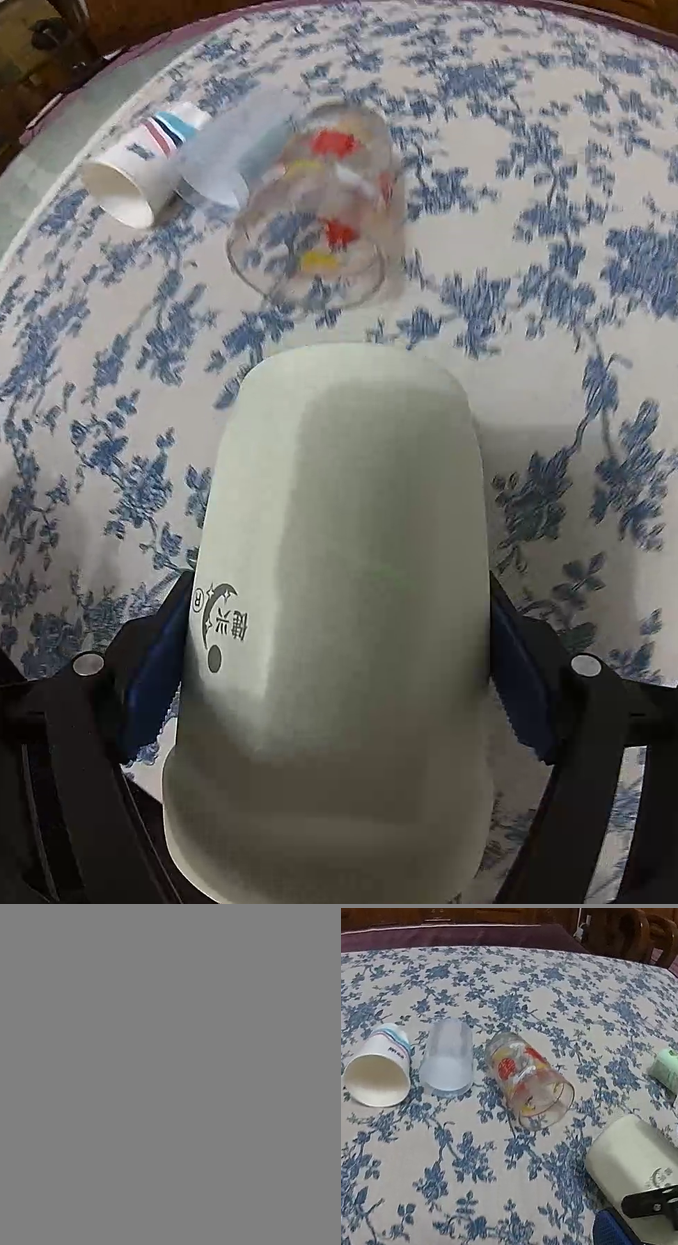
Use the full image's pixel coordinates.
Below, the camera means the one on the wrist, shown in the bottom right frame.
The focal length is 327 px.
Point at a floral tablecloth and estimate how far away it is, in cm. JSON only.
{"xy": [463, 1184], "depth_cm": 29.8}
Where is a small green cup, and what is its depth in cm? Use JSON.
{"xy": [675, 1070], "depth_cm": 36.0}
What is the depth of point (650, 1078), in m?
0.411
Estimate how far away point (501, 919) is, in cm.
117.2
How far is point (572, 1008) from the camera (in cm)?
51.5
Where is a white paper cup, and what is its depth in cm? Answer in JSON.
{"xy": [381, 1073], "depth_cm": 33.0}
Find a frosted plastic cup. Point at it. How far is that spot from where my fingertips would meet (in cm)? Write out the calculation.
Where the fingertips would meet: pixel (461, 1205), depth ≈ 13.1 cm
Frosted plastic cup: pixel (448, 1065), depth ≈ 35.3 cm
Forward = object depth - fingertip depth = 35.3 - 13.1 = 22.2 cm
Right of the fingertips ≈ -1.5 cm
Down from the fingertips ≈ -9.5 cm
Total distance = √(forward² + right² + down²) = √(22.2² + (-1.5)² + (-9.5)²) = 24.2 cm
